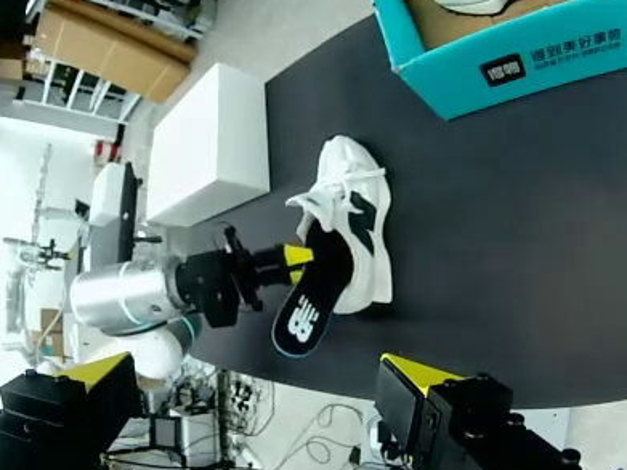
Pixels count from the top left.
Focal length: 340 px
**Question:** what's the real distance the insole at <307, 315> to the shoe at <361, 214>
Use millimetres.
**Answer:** Approximately 181 millimetres.

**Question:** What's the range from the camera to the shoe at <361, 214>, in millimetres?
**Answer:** Approximately 497 millimetres.

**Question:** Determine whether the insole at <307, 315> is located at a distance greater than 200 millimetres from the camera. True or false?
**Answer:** True.

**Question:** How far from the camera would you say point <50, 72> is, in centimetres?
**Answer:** Approximately 292.5 centimetres.

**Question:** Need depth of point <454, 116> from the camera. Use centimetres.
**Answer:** Approximately 45.8 centimetres.

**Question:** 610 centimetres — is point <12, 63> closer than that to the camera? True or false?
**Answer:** True.

